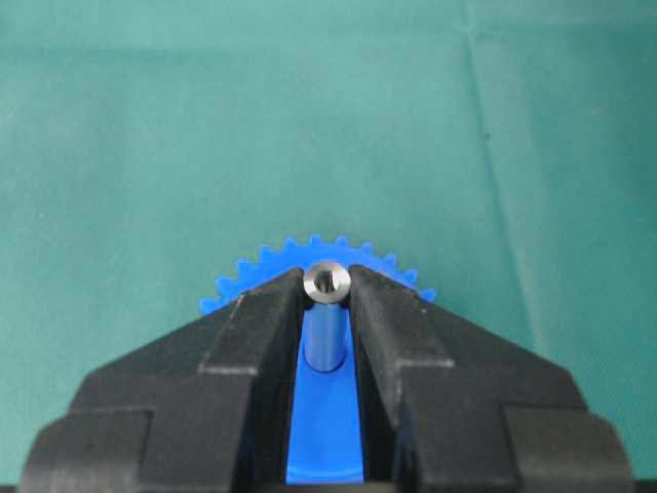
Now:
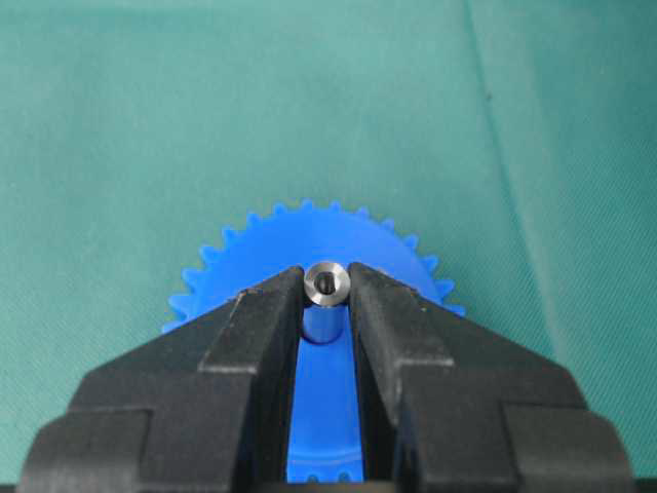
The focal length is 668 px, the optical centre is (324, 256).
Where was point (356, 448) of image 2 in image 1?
[357, 471]
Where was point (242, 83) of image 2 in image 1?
[255, 121]
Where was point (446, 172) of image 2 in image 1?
[445, 208]
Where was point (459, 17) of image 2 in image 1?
[460, 60]
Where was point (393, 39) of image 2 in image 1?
[398, 80]
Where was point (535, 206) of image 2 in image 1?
[528, 242]
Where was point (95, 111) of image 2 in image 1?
[118, 146]
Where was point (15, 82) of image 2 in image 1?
[44, 117]
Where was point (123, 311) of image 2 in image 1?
[142, 336]
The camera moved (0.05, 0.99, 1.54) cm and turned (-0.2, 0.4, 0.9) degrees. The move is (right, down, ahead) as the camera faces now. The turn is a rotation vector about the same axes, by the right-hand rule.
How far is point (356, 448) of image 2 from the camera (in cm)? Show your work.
Same point in image 1: (357, 471)
Lens distortion: small
Corrected for the turn = (357, 471) rotated by (0.2, -0.4, -0.9) degrees = (356, 468)
Parallax in y = 468 − 448 = 20 px
Pixels from centre = 468 − 256 = 212 px
Depth = (focal length × move down − pixels from centre × move ahead) / parallax = (668 × 0.99 − 212 × 1.54) / 20 = (661.32 − 326.48) / 20 = 334.84 / 20 = 16.7 cm
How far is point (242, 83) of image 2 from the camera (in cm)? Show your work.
Same point in image 1: (255, 121)
Lens distortion: small
Corrected for the turn = (255, 121) rotated by (0.2, -0.4, -0.9) degrees = (248, 120)
Parallax in y = 120 − 83 = 37 px
Pixels from centre = 120 − 256 = -136 px
Depth = (focal length × move down − pixels from centre × move ahead) / parallax = (668 × 0.99 − (-136) × 1.54) / 37 = (661.32 − (-209.44)) / 37 = 870.76 / 37 = 23.5 cm
